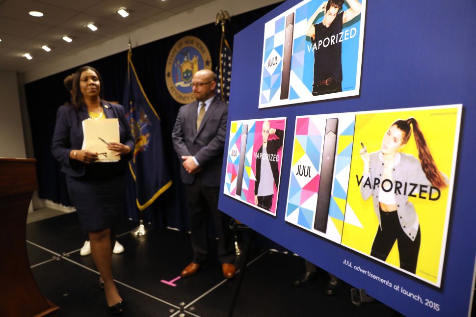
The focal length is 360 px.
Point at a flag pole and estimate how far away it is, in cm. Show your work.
Position in the image: (223, 21)
Edge pixels: (221, 10), (236, 255)
Apparent size = sqrt((236 - 221)**2 + (255 - 10)**2) = 245 px
True size ~ 233.3 cm
Depth = focal length * true size / apparent size = 360 * 233.3 / 245 = 342.8 cm
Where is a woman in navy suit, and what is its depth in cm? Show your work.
Position in the image: (92, 176)
Edge pixels: (83, 66), (112, 311)
Apparent size = sqrt((112 - 83)**2 + (311 - 66)**2) = 247 px
True size ~ 165.4 cm
Depth = focal length * true size / apparent size = 360 * 165.4 / 247 = 241.1 cm
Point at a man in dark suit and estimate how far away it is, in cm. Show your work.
Position in the image: (204, 169)
Edge pixels: (198, 72), (226, 277)
Apparent size = sqrt((226 - 198)**2 + (277 - 72)**2) = 207 px
True size ~ 167.4 cm
Depth = focal length * true size / apparent size = 360 * 167.4 / 207 = 291.1 cm
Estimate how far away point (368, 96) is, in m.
1.188
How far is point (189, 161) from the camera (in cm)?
278.4
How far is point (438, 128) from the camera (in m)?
1.060
